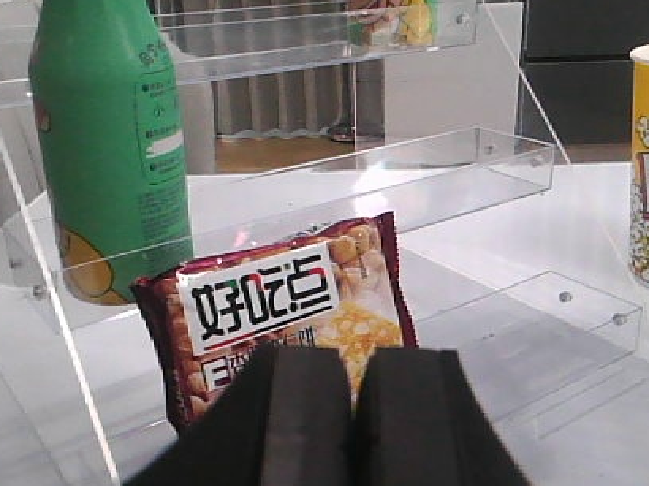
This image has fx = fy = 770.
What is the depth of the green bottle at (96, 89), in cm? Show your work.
Physical span ≈ 6.3 cm
Edges: (34, 99), (175, 78)
Apparent span = √((175 − 34)² + (99 − 78)²) = 143 px
Distance = focal length × physical span / apparent span = 770 × 6.3 / 143 = 33.9 cm
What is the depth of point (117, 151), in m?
0.357
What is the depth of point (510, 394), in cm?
48.0
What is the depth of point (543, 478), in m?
0.405
